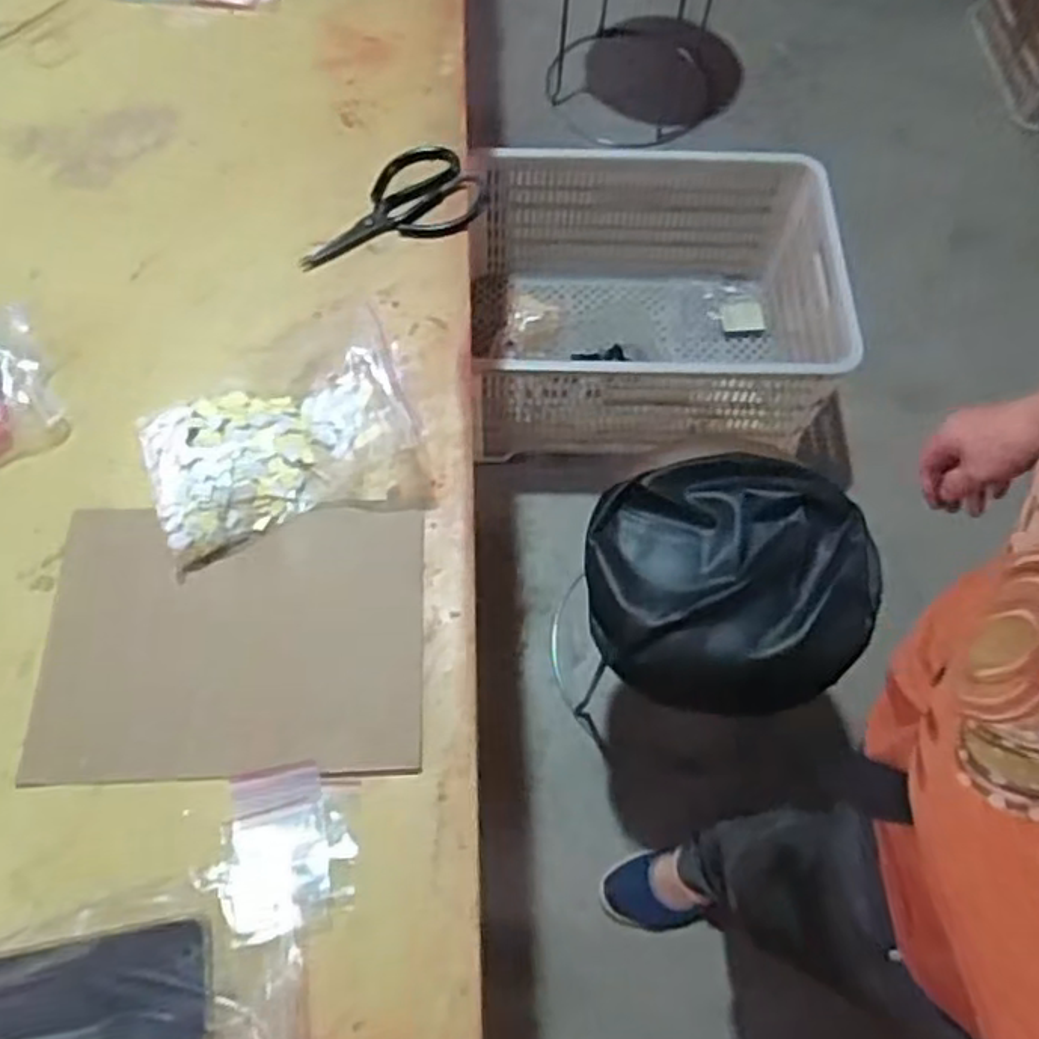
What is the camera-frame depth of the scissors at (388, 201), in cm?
83.7
